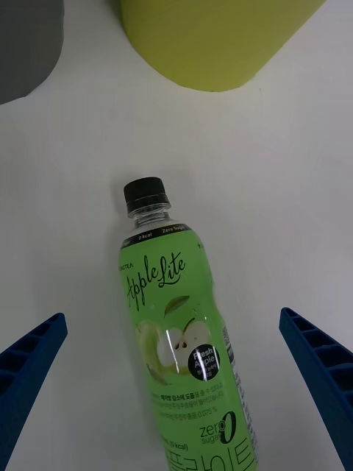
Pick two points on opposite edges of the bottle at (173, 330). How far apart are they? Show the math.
Real size ≈ 5.8 cm
Edges: (137, 340), (222, 318)
Apparent size = √((222 - 137)² + (340 - 318)²) = 88 px
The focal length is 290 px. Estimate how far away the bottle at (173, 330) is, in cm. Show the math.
Depth = focal length · real size / apparent size = 290 · 5.8 / 88 = 19.1 cm
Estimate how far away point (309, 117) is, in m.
0.311
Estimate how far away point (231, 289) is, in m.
0.253
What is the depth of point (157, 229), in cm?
19.0
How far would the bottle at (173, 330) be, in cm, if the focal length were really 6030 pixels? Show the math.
Depth = focal length · real size / apparent size = 6030 · 5.8 / 88 = 397.4 cm
